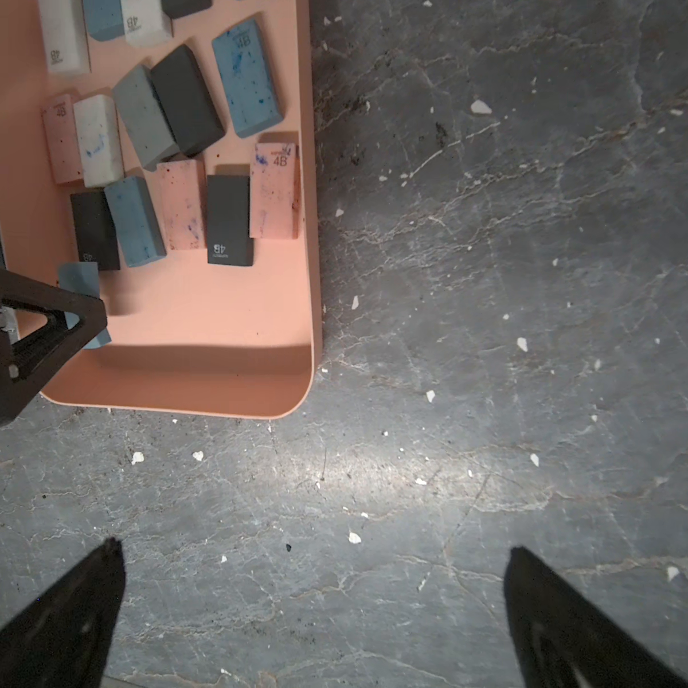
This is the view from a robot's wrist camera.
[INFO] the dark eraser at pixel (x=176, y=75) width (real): 3 cm.
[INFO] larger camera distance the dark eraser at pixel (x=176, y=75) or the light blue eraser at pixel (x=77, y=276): The light blue eraser.
